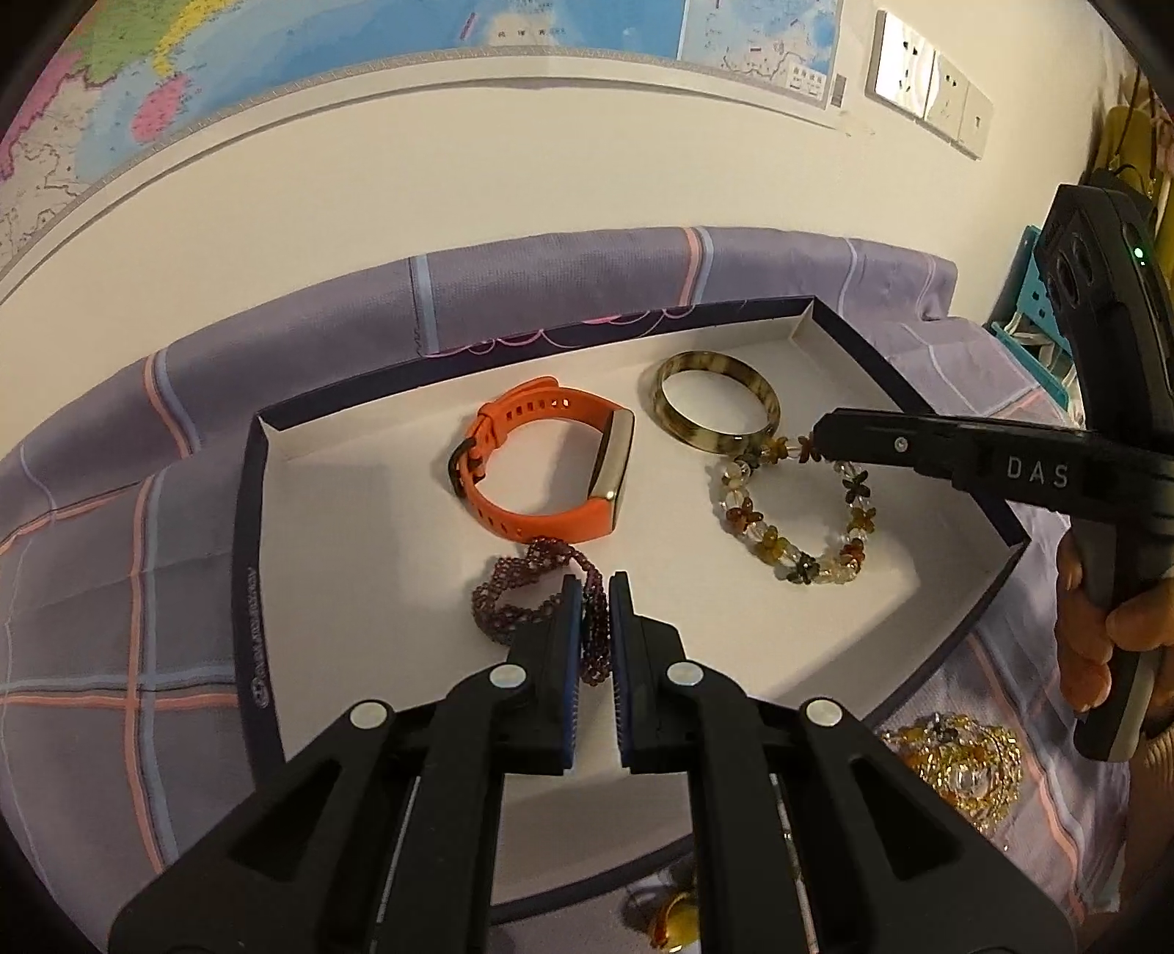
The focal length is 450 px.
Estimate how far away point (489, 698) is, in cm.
7.3
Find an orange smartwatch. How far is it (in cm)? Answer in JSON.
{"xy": [540, 398], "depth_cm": 17.9}
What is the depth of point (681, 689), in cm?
7.5
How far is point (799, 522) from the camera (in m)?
0.167
